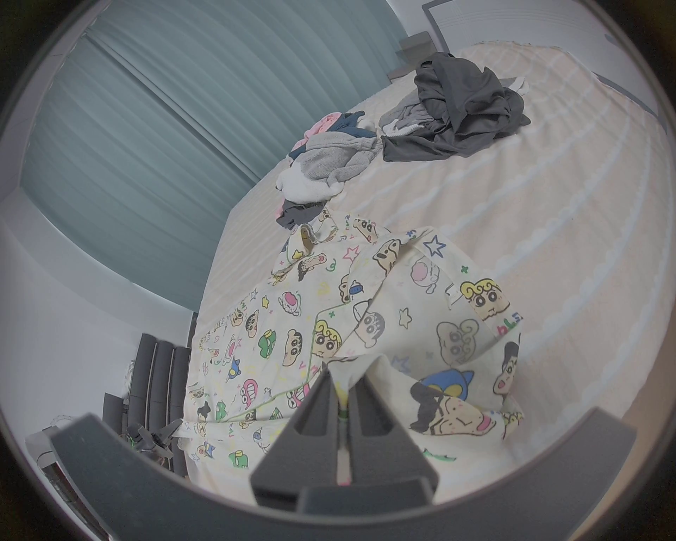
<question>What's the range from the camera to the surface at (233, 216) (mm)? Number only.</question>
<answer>1014</answer>
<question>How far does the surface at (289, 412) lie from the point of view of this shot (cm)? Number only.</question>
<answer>17.9</answer>
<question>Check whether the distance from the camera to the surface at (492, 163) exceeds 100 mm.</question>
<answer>Yes.</answer>
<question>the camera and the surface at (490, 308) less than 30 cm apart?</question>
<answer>Yes.</answer>
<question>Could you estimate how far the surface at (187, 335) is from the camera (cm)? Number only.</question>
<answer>158.5</answer>
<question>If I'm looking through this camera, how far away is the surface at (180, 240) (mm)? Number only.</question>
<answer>1300</answer>
